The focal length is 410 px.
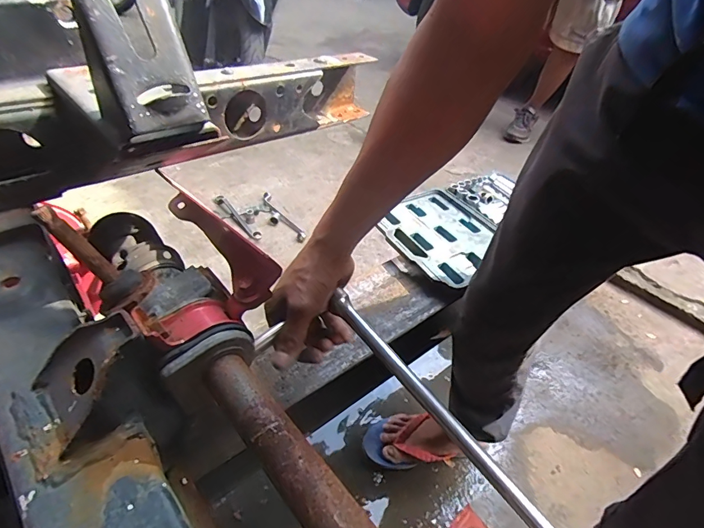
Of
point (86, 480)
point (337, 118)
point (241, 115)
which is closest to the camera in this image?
point (86, 480)

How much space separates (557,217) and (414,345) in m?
0.334

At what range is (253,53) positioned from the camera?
4.630 ft

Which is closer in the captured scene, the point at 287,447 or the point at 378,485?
the point at 287,447

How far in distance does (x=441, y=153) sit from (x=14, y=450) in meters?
0.395

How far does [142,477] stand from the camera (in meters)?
0.268

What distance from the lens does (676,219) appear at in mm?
398

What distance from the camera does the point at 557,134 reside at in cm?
46.0

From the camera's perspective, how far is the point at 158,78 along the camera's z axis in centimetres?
28.7

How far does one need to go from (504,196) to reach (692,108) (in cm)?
48.1

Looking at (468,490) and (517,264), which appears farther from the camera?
(468,490)

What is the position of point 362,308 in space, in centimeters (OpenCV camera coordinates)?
(1.6, 6.7, 62.2)

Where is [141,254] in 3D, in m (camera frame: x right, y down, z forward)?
(-0.202, -0.010, 0.393)

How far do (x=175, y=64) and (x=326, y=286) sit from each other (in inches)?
8.86

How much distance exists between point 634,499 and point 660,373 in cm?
63.1

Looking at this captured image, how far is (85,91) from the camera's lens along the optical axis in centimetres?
35.3

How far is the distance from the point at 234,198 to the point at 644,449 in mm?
1254

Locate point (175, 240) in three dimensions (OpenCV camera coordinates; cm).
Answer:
(-49.2, -6.5, 113.8)

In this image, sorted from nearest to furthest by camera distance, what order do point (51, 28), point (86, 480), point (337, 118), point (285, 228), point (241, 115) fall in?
point (86, 480), point (51, 28), point (241, 115), point (337, 118), point (285, 228)

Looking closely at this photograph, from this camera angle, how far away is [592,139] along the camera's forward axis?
1.371 ft

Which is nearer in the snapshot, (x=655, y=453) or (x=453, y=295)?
(x=453, y=295)

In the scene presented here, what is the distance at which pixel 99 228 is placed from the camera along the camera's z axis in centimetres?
43.9

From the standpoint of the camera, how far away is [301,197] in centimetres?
136.5
